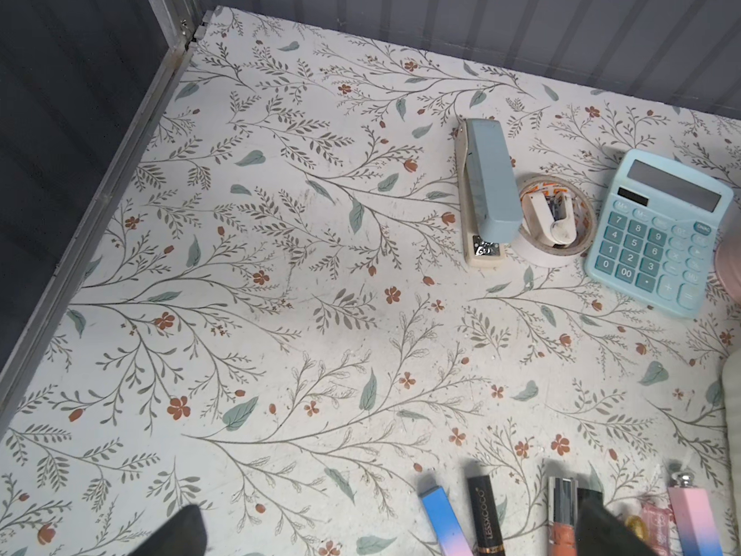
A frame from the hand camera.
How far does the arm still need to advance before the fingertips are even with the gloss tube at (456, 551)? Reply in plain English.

The along-axis distance from the fingertips to the gloss tube at (456, 551) works out to 4.3in.

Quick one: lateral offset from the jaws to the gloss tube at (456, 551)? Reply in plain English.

Measured sideways from the fingers, the position of the gloss tube at (456, 551) is 2.0in to the right.

